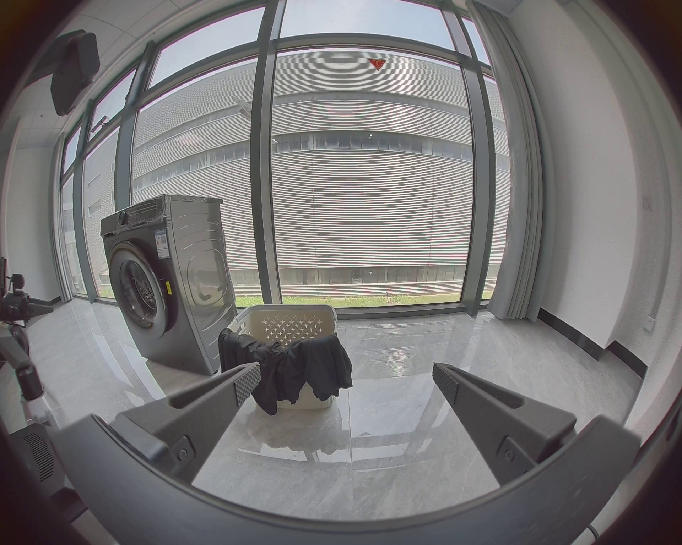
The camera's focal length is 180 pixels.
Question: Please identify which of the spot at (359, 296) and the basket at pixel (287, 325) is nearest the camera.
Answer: The basket at pixel (287, 325)

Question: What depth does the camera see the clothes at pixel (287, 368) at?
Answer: 478 millimeters

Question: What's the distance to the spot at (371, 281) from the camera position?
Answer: 1289 millimeters

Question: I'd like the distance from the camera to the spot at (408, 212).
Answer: 1147 millimeters

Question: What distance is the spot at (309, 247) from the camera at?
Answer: 1206 millimeters

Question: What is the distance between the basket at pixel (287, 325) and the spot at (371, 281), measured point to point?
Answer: 708 millimeters

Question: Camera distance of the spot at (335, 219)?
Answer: 1156 millimeters

